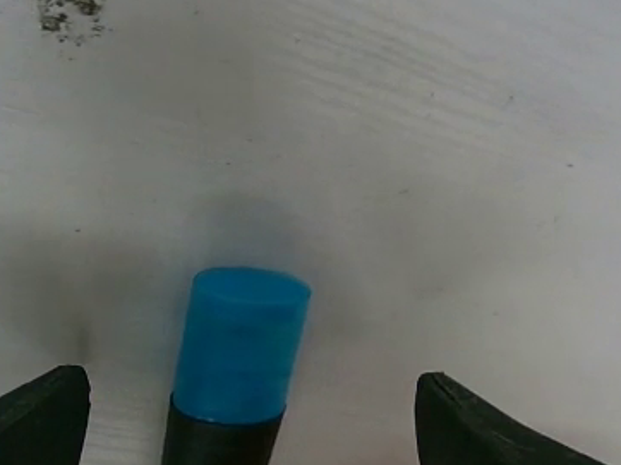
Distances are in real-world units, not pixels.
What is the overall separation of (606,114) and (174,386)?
4.63 inches

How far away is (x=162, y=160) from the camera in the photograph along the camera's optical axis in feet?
0.441

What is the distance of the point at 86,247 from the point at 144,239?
0.040 feet

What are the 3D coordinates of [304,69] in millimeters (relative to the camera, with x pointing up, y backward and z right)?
(32, -136, -1)

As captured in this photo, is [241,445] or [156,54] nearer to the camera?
[156,54]

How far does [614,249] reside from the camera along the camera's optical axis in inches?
7.06

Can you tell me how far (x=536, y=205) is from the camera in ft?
0.544

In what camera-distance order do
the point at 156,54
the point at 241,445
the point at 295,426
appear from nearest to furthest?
1. the point at 156,54
2. the point at 241,445
3. the point at 295,426

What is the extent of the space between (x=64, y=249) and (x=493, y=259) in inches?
4.00

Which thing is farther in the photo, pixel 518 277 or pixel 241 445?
pixel 518 277

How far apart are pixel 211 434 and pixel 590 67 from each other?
0.382 feet

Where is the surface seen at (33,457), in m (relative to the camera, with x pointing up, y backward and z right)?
(-0.039, -0.111, -0.049)

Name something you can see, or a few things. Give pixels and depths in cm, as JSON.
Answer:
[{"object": "untouched black blue-capped highlighter", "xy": [223, 433], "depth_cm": 14.5}]

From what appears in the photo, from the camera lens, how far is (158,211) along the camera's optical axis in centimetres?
13.9

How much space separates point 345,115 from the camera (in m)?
0.142

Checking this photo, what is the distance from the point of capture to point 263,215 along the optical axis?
0.479 ft

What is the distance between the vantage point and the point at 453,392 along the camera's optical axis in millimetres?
126

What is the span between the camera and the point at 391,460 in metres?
0.189
